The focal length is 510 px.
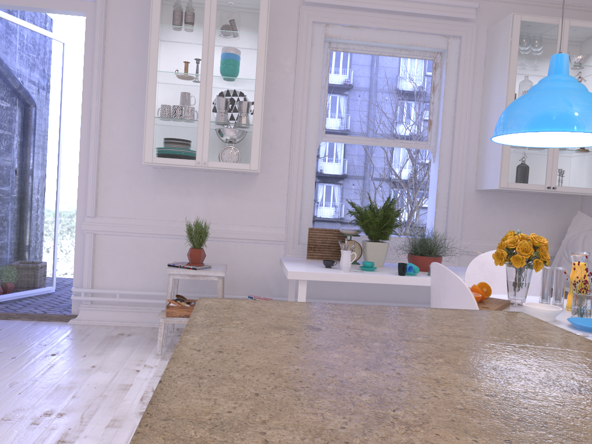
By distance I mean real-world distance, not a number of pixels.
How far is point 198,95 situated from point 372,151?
4.33 metres

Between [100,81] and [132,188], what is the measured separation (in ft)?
2.73

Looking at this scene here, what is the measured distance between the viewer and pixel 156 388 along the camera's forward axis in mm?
511

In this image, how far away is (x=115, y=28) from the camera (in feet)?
12.8

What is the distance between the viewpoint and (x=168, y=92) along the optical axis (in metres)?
3.59

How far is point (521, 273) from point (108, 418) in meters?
1.98

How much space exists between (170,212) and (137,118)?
0.76 meters

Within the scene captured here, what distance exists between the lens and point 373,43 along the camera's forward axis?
4.17 metres

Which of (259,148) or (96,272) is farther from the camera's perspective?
(96,272)

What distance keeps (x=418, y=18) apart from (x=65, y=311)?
12.4ft

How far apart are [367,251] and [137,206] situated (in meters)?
1.81

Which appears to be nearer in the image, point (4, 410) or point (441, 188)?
point (4, 410)

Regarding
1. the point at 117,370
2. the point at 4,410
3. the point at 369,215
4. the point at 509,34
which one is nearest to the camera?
the point at 4,410

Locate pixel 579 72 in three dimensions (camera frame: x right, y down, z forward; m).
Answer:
(2.14, -1.13, 3.87)

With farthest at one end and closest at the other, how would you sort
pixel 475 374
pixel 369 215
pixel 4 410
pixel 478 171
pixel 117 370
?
pixel 478 171, pixel 369 215, pixel 117 370, pixel 4 410, pixel 475 374

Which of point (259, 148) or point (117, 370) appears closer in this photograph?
point (117, 370)

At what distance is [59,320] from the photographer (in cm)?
395

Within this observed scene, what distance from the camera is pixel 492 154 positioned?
3978mm

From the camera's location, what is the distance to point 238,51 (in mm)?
3624

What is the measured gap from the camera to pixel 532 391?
1.88 feet

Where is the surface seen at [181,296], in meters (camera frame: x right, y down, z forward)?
(-0.78, 0.50, 3.48)

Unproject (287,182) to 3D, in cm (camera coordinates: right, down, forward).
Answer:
(-7, -32, 410)

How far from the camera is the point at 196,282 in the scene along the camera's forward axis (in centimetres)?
406
